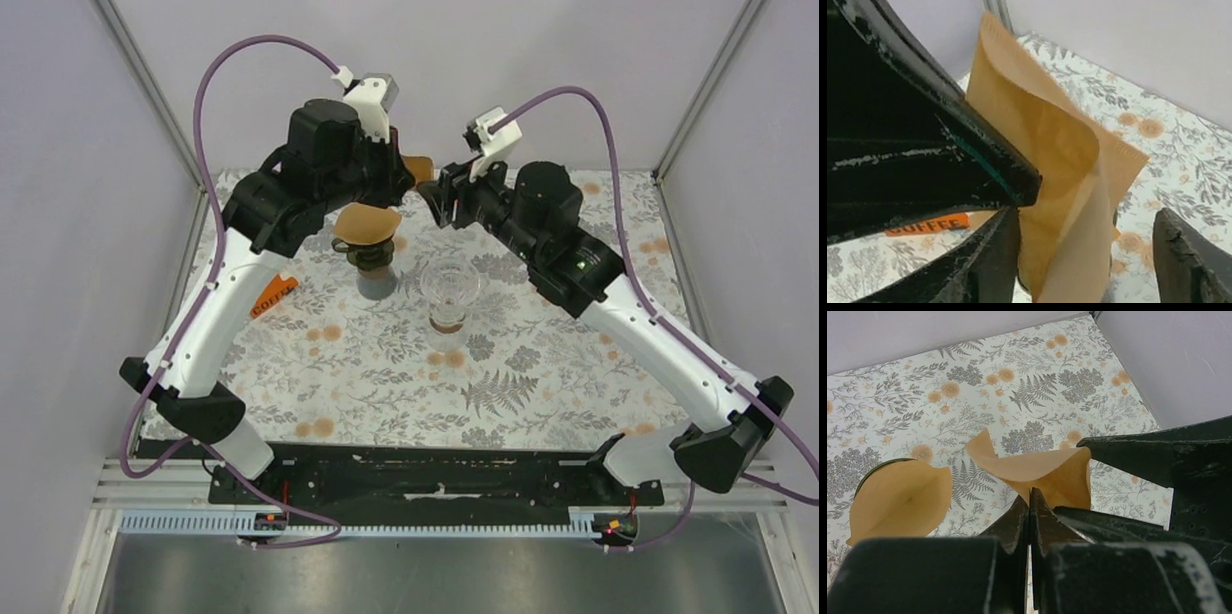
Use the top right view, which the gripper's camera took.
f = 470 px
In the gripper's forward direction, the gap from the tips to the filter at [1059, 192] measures 1.1 cm.
